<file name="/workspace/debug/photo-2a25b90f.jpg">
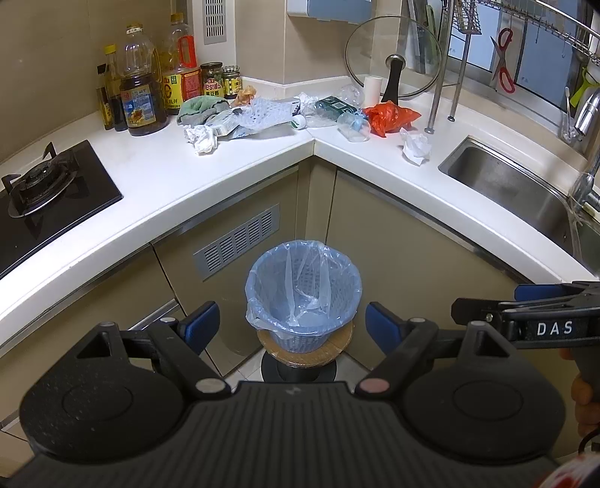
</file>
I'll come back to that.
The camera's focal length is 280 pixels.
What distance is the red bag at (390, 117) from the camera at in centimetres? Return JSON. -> {"result_cm": 57.6}
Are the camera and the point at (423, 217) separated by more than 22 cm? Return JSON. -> {"result": true}
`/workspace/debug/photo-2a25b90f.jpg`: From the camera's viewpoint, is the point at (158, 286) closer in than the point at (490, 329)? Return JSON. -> {"result": false}
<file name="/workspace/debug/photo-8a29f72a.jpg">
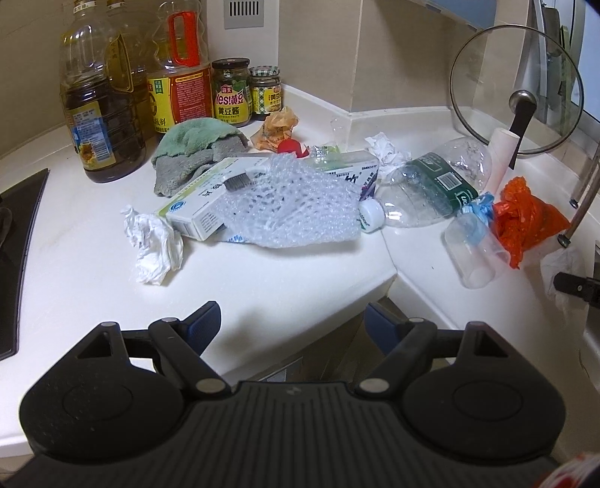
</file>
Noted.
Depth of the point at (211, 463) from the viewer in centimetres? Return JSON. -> {"result_cm": 3.7}
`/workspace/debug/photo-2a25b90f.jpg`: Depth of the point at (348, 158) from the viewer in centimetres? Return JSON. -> {"result_cm": 52.1}
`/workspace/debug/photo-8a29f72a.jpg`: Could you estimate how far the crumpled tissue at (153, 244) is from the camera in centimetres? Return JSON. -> {"result_cm": 21.8}
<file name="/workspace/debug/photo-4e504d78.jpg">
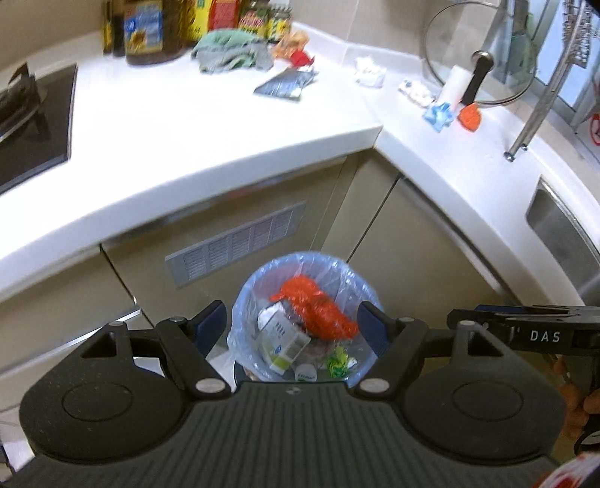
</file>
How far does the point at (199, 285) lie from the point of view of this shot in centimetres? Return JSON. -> {"result_cm": 43.0}
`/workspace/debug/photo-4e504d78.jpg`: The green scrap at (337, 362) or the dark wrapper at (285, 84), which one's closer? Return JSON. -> {"result": "dark wrapper"}
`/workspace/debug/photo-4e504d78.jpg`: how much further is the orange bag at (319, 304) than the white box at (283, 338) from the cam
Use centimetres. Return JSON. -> {"result_cm": 6.5}
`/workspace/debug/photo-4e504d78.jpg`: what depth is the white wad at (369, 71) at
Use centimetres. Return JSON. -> {"result_cm": 43.0}
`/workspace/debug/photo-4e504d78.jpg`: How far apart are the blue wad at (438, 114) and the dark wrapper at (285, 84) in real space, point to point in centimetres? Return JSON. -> {"result_cm": 25.5}
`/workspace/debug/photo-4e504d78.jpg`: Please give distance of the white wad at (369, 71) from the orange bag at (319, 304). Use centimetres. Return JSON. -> {"result_cm": 42.9}
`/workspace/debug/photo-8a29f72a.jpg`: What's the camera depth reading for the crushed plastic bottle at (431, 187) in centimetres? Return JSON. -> {"result_cm": 29.9}
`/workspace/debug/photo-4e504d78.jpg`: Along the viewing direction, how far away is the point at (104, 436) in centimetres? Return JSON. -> {"result_cm": 3.6}
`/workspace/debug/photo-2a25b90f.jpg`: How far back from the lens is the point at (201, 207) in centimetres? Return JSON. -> {"result_cm": 43.8}
